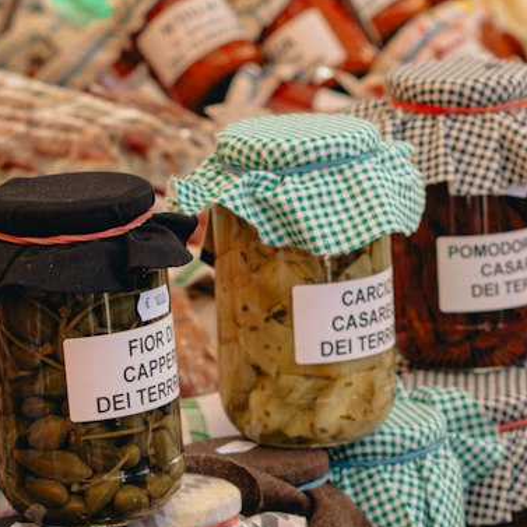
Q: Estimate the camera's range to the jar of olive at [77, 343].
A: 1.42 metres
